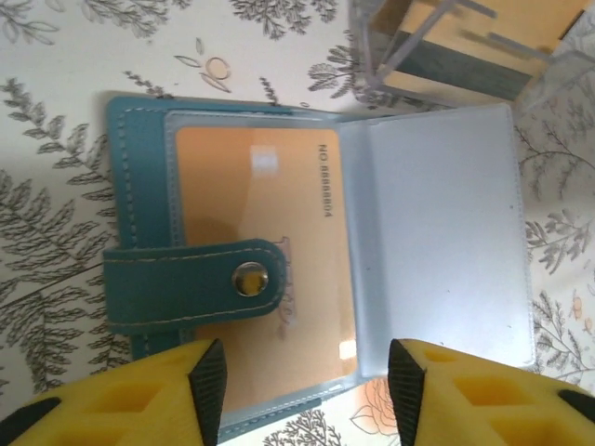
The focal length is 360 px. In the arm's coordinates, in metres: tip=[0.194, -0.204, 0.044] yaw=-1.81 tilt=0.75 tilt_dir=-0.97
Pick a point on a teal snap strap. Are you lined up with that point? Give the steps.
Teal snap strap: at (186, 283)
Going straight down, the gripper lands at: (267, 338)
Error right in the image ≈ -0.027 m
Error up in the image ≈ 0.019 m
Image right, in the arm's axes = (cos(yaw), sin(yaw)) = (cos(-1.81), sin(-1.81)) = (-0.237, -0.972)
Image up, in the arm's axes = (-sin(yaw), cos(yaw)) = (0.972, -0.237)
Move = error right × image right + error up × image up = -0.027 × (-0.237, -0.972) + 0.019 × (0.972, -0.237) = (0.025, 0.022) m
Target = tip + move = (0.194, -0.204) + (0.025, 0.022) = (0.219, -0.182) m
Length of the move = √(0.025² + 0.022²) = 0.033 m
Lined up (within 0.02 m)? 0.033 ≥ 0.02, so no
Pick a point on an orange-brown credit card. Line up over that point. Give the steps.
Orange-brown credit card: at (251, 204)
Going straight down, the gripper lands at: (267, 338)
Error right in the image ≈ -0.006 m
Error up in the image ≈ 0.042 m
Image right, in the arm's axes = (cos(yaw), sin(yaw)) = (cos(-1.81), sin(-1.81)) = (-0.237, -0.972)
Image up, in the arm's axes = (-sin(yaw), cos(yaw)) = (0.972, -0.237)
Move = error right × image right + error up × image up = -0.006 × (-0.237, -0.972) + 0.042 × (0.972, -0.237) = (0.042, -0.004) m
Target = tip + move = (0.194, -0.204) + (0.042, -0.004) = (0.236, -0.208) m
Length of the move = √(0.042² + (-0.004)²) = 0.042 m
Already lined up (within 0.02 m)? 0.042 ≥ 0.02, so no
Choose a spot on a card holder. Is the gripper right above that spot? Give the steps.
Card holder: at (437, 232)
Going straight down, the gripper lands at: (267, 338)
Error right in the image ≈ 0.071 m
Error up in the image ≈ 0.034 m
Image right, in the arm's axes = (cos(yaw), sin(yaw)) = (cos(-1.81), sin(-1.81)) = (-0.237, -0.972)
Image up, in the arm's axes = (-sin(yaw), cos(yaw)) = (0.972, -0.237)
Move = error right × image right + error up × image up = 0.071 × (-0.237, -0.972) + 0.034 × (0.972, -0.237) = (0.016, -0.077) m
Target = tip + move = (0.194, -0.204) + (0.016, -0.077) = (0.210, -0.281) m
Length of the move = √(0.016² + (-0.077)²) = 0.079 m
Lined up (within 0.02 m)? 0.079 ≥ 0.02, so no
